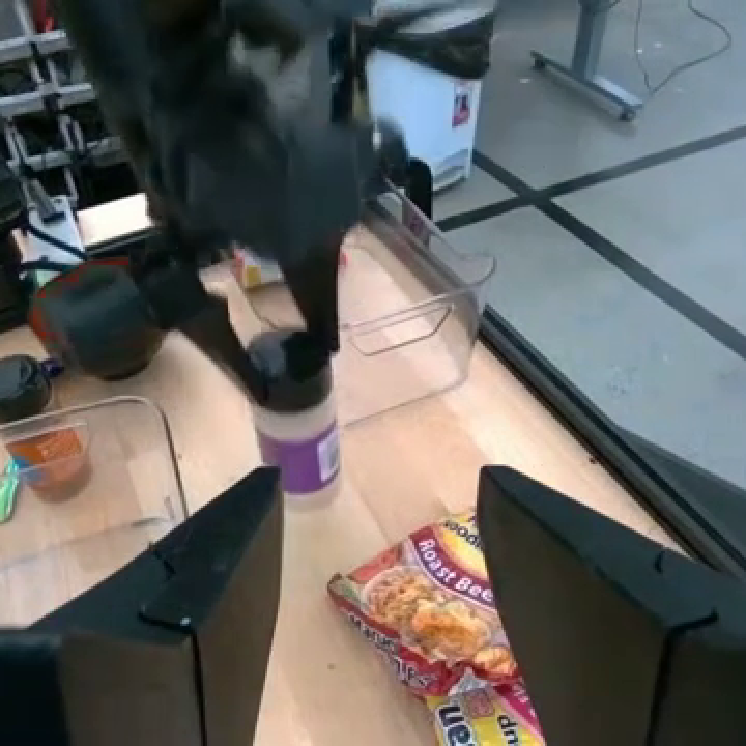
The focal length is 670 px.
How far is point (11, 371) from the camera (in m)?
0.430
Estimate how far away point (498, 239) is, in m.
2.113
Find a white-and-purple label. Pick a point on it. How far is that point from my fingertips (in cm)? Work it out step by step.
Where the fingertips would meet: at (379, 491), depth ≈ 10.9 cm
White-and-purple label: at (303, 458), depth ≈ 35.9 cm
Ahead = object depth − fingertip depth = 35.9 − 10.9 = 25.0 cm
Right of the fingertips ≈ -1.6 cm
Down from the fingertips ≈ 2.5 cm
Distance = √(ahead² + right² + down²) = √(25.0² + (-1.6)² + 2.5²) = 25.2 cm
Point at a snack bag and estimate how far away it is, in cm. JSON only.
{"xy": [415, 597], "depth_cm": 35.1}
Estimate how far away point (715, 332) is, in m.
1.729
